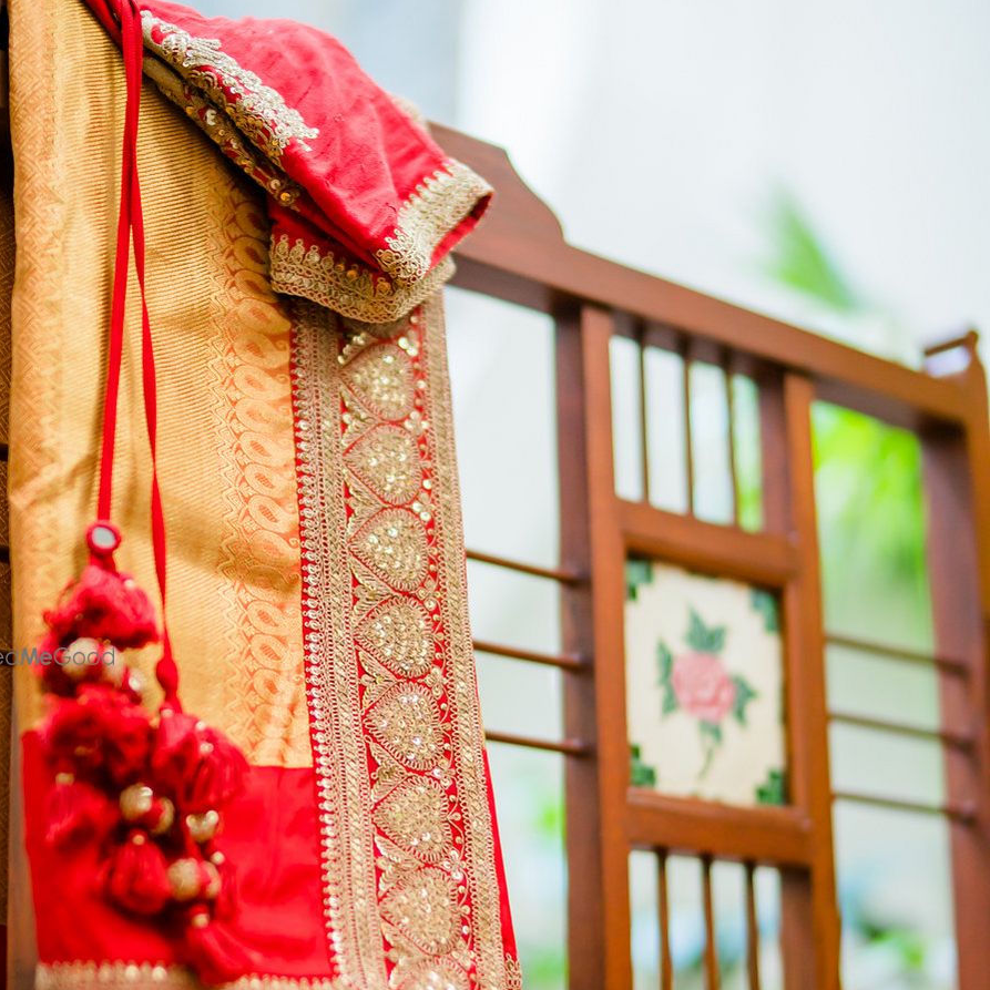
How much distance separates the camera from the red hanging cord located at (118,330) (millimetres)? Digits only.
839
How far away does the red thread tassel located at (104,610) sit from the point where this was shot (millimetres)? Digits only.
781
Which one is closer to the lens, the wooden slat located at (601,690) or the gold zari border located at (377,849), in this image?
gold zari border
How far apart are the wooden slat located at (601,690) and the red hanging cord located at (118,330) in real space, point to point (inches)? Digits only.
12.0
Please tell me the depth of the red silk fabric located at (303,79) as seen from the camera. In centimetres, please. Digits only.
90.6
